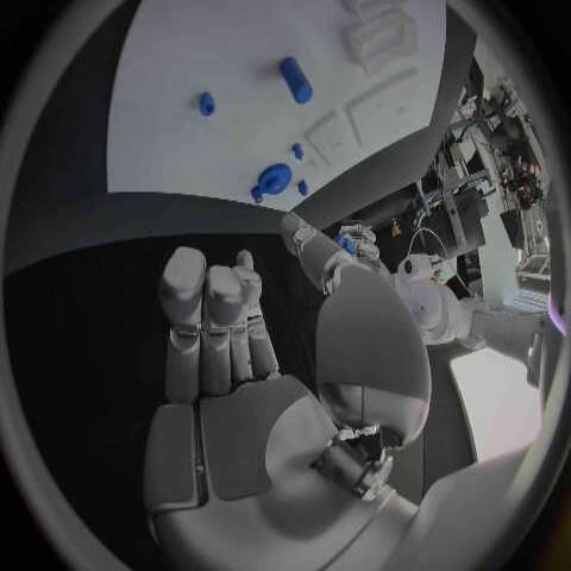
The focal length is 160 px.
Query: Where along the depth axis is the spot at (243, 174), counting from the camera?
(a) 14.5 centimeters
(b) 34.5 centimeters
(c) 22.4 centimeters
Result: (c)
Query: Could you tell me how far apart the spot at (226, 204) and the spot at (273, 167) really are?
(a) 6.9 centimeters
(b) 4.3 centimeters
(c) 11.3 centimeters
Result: (c)
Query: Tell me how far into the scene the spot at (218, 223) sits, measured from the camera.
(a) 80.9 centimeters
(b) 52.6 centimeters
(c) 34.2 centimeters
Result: (c)
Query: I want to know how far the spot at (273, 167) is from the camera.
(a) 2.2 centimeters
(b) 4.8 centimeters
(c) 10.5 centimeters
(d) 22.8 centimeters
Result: (d)
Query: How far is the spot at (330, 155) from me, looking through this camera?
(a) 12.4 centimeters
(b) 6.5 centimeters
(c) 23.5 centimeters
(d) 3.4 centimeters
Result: (c)
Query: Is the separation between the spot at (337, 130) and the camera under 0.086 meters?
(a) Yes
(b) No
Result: (b)
